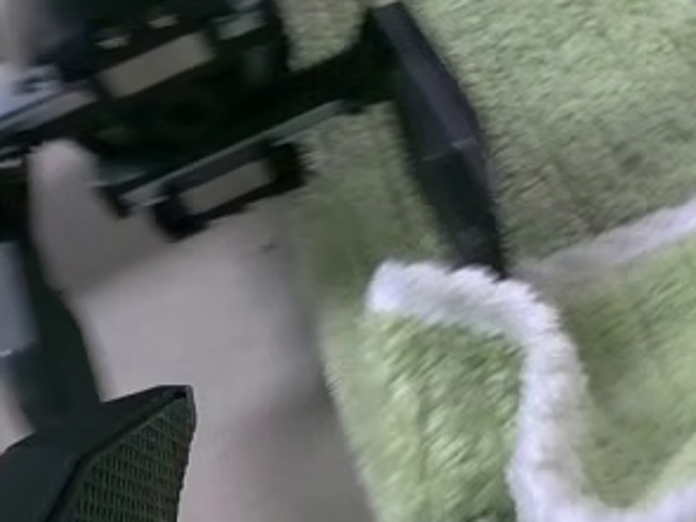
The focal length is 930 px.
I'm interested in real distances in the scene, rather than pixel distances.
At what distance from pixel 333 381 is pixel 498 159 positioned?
0.203 feet

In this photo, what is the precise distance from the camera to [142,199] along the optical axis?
0.670 feet

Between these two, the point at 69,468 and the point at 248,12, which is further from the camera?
the point at 248,12

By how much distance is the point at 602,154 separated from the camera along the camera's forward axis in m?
0.20

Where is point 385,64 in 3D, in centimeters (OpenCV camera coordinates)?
(0.8, -3.8, 18.7)

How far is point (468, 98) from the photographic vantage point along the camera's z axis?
16.9 centimetres

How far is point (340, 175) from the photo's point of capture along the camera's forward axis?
0.755 feet

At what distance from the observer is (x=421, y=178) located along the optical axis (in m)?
0.18

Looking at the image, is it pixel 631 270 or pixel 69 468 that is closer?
pixel 69 468

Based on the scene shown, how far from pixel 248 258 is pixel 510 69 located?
0.263 feet

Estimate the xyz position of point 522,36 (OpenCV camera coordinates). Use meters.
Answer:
(0.043, -0.055, 0.230)

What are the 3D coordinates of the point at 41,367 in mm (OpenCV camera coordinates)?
(-52, 18, 162)

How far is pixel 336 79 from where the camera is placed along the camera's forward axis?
19.9 cm

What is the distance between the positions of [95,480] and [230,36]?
12.6 centimetres

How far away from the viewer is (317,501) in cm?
18.8

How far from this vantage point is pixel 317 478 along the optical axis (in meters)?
0.19

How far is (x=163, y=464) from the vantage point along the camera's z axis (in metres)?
0.09

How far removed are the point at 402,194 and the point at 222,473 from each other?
0.247 ft

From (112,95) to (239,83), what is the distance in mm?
26

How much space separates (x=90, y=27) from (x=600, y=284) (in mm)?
108
